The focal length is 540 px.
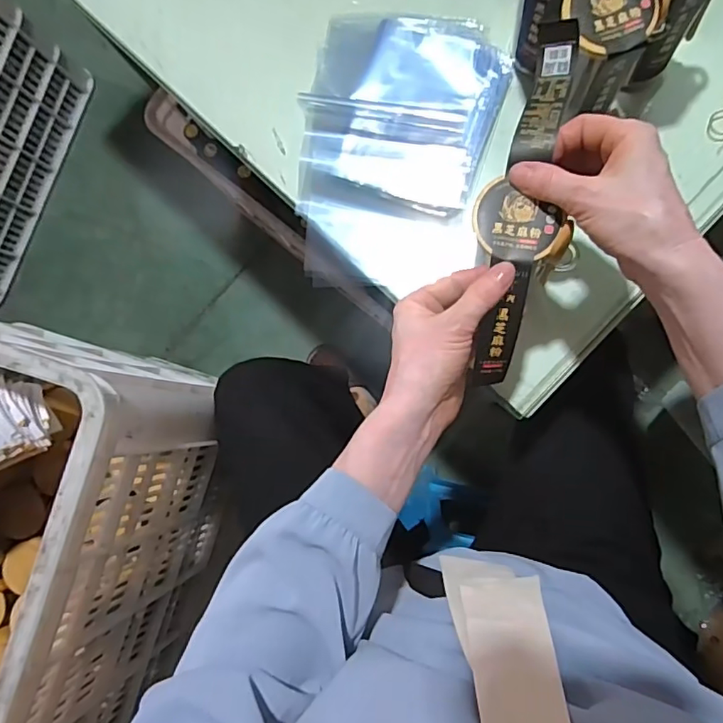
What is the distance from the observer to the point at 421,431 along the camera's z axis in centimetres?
37.6

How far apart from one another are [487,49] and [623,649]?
0.52 meters

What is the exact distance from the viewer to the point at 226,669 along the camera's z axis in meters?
0.33

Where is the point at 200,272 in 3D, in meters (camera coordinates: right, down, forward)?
(-0.336, -0.185, 1.201)

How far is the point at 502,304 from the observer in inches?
15.54

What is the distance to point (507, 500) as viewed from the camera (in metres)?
0.60

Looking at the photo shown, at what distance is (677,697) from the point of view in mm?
264

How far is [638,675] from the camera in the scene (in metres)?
0.29

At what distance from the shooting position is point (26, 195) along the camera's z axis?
4.027 feet

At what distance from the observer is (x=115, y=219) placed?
1.29 metres

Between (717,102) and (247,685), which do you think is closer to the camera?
(247,685)

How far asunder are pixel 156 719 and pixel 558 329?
1.420ft

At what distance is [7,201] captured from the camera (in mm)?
1193

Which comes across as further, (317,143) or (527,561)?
(317,143)

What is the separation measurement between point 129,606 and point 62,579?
0.532 ft

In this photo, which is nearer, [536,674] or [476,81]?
[536,674]

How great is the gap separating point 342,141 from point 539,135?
0.23 m

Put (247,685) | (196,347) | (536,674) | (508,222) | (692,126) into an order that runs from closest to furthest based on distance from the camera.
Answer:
1. (536,674)
2. (247,685)
3. (508,222)
4. (692,126)
5. (196,347)

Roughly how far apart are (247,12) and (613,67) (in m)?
0.38

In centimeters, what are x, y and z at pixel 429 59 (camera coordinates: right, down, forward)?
(6.9, -28.6, 52.6)

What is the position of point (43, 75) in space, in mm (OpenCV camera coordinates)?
(-624, -563, 1164)

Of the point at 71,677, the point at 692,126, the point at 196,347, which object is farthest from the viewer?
the point at 196,347

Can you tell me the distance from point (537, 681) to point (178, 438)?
0.45m
